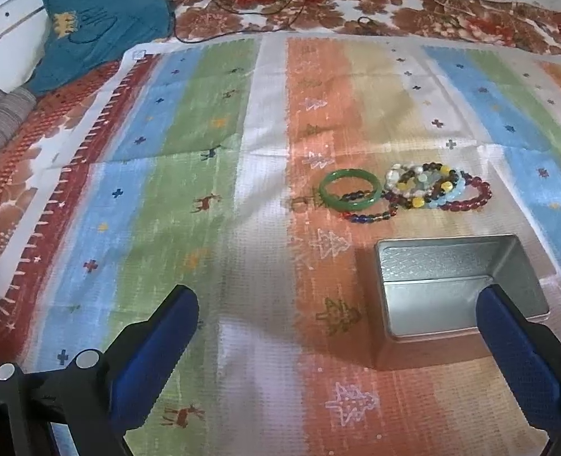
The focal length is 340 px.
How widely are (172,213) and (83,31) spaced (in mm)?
677

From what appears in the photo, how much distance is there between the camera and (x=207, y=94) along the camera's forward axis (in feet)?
1.834

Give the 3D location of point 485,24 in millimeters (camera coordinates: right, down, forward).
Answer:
(570, -579, 721)

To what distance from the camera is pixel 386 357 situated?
0.800 feet

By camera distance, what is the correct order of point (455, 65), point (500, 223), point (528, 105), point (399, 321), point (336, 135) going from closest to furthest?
point (399, 321), point (500, 223), point (336, 135), point (528, 105), point (455, 65)

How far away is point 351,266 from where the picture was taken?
33.8cm

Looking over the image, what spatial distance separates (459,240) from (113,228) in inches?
14.91

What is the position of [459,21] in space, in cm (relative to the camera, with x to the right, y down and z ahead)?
(48.4, -57.5, 73.3)

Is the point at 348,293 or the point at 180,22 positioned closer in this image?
the point at 348,293

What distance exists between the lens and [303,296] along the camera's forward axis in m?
0.316

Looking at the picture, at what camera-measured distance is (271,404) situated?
250 millimetres

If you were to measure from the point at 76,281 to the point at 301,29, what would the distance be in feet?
2.367

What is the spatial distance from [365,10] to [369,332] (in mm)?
839

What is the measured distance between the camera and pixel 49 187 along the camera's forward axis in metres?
0.443

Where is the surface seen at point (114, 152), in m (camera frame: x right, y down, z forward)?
(-0.262, -0.108, 0.481)

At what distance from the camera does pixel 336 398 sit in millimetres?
252

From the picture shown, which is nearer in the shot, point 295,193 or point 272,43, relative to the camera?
point 295,193

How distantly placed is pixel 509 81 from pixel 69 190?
0.852 m

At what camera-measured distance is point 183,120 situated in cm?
51.3

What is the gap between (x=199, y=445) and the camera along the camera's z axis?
0.228m

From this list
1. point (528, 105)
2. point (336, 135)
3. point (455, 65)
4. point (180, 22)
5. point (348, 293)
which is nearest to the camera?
point (348, 293)

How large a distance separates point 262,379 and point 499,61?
0.833 metres

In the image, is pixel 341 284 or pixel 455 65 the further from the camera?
pixel 455 65
